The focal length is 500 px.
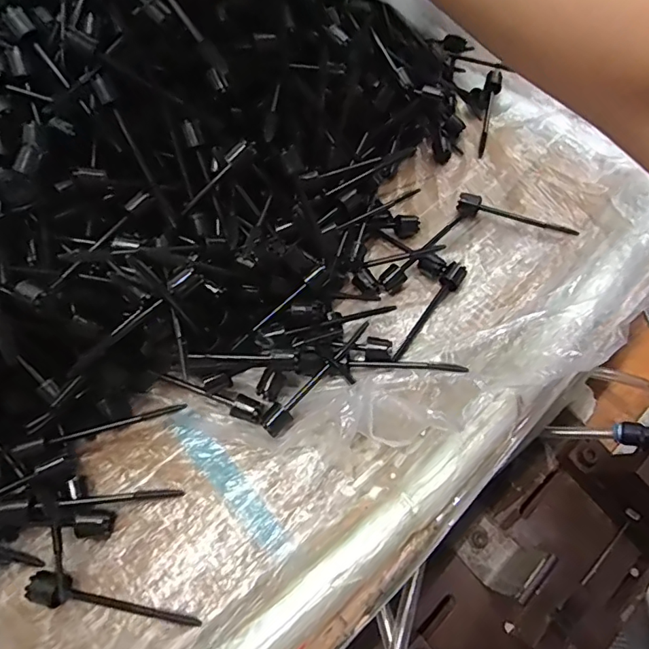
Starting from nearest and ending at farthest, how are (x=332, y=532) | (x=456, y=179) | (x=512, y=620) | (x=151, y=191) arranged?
(x=332, y=532), (x=151, y=191), (x=512, y=620), (x=456, y=179)

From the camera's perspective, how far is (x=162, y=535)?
0.275 meters

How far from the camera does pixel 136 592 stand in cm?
26.2

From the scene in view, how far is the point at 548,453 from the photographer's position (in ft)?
1.192

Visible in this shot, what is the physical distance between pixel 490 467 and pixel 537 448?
115 mm

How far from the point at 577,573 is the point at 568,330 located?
176 millimetres

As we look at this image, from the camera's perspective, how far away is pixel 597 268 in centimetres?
31.4

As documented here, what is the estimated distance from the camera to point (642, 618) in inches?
20.44

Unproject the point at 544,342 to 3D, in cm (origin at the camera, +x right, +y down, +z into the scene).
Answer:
(13.2, 1.1, 29.0)

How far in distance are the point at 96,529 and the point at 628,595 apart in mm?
350

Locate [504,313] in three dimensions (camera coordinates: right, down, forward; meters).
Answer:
(0.120, -0.007, 0.322)

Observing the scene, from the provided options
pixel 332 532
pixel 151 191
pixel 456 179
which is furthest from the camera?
pixel 456 179

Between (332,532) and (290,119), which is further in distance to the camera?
(290,119)

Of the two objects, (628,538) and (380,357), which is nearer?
(380,357)

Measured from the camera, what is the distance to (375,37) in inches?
14.20

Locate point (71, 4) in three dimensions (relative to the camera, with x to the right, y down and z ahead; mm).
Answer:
(-139, -178, 283)

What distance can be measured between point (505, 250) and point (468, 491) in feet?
0.559

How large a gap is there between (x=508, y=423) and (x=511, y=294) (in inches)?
3.73

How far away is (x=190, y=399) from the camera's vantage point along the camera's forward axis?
0.304 meters

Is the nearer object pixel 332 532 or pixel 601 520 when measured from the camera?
pixel 332 532

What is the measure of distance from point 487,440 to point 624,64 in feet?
0.619

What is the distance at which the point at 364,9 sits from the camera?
0.338 m

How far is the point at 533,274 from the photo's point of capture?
33.3cm
